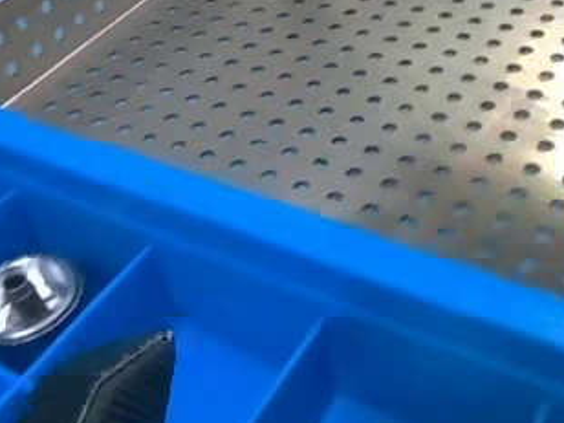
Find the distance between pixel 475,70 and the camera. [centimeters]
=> Looking through the camera, pixel 475,70 is about 32.3 cm away.
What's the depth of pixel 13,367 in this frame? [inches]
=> Measured from the camera, pixel 13,367 is 8.0 in away.
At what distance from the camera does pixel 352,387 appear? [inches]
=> Pixel 352,387 lies at roughly 7.4 in from the camera.
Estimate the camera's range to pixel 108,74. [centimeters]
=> The distance from the camera to pixel 108,74 is 36.2 cm.
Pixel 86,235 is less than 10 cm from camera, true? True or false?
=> false
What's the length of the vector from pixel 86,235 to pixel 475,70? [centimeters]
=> distance from pixel 86,235 to pixel 475,70 is roughly 19.2 cm
